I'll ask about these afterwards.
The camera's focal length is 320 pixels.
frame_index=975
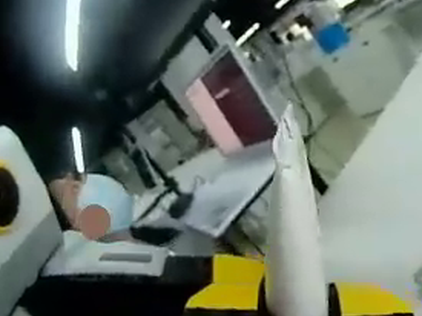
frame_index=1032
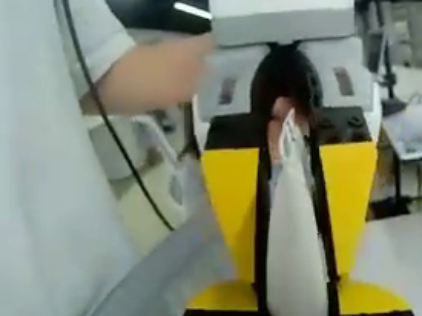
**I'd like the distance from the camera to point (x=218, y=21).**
About 16.0 centimetres

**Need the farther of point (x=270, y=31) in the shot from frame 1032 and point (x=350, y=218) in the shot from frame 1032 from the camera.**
Point (x=270, y=31) in the shot from frame 1032

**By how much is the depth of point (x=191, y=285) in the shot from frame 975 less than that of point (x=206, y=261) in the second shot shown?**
16.4 centimetres

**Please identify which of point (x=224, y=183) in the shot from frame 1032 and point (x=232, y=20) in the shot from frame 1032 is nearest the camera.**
Point (x=224, y=183) in the shot from frame 1032

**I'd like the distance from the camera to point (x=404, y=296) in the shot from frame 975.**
About 29.4 centimetres

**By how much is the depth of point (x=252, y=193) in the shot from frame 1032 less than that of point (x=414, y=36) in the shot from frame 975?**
154.5 centimetres

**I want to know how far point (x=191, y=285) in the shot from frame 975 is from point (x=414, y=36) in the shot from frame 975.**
About 214.3 centimetres

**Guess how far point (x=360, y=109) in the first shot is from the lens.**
About 281.3 centimetres

